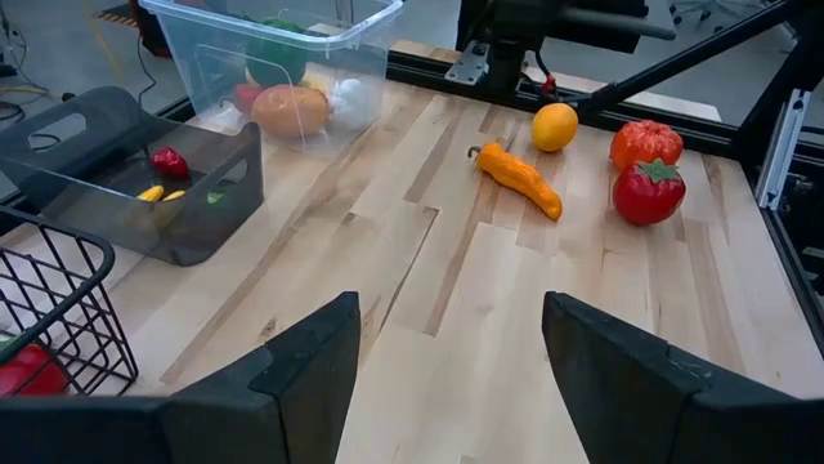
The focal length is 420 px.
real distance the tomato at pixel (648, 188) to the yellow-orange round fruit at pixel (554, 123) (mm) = 153
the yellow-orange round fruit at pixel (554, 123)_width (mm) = 54
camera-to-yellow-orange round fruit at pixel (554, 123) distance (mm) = 530
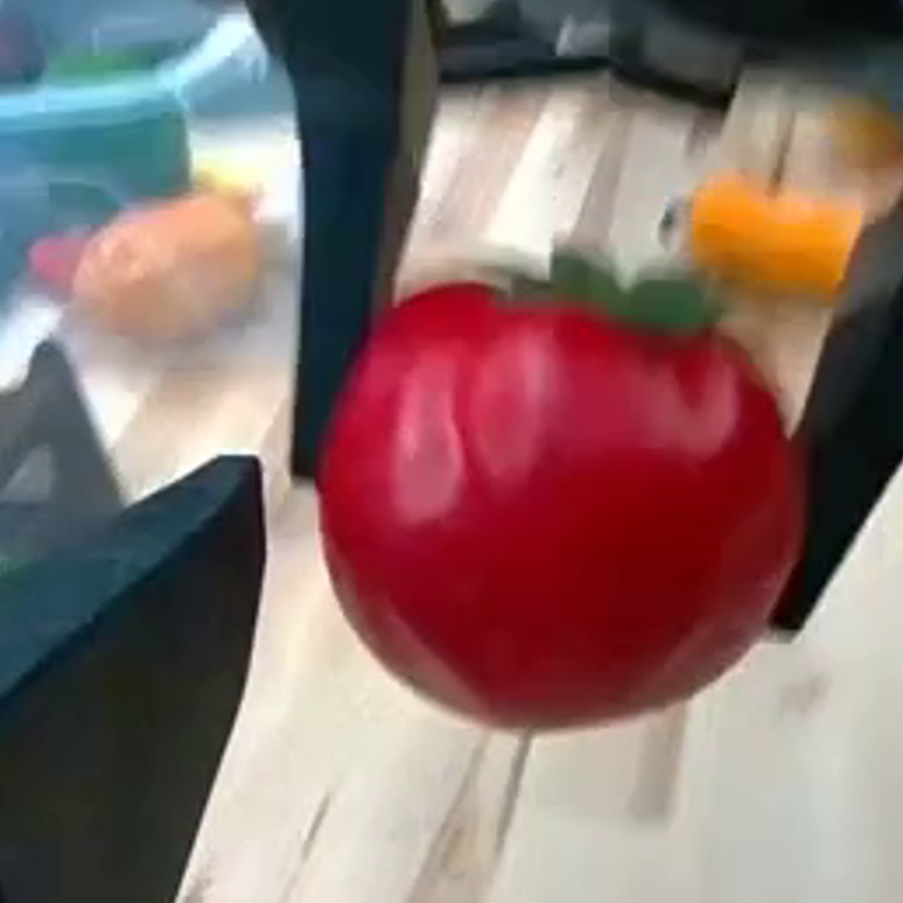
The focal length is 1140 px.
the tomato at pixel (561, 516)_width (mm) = 60
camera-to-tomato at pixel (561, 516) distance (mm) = 130
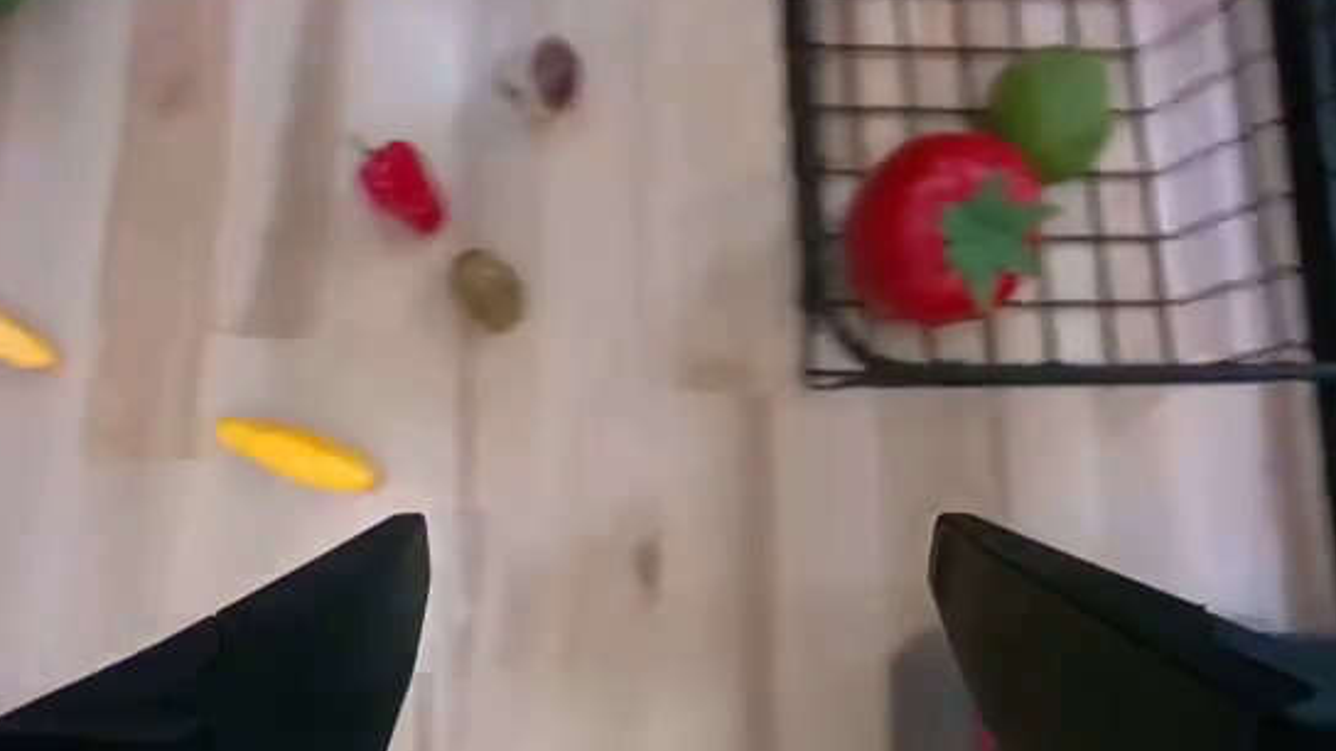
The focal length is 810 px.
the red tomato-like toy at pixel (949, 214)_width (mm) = 63
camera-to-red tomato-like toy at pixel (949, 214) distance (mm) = 262
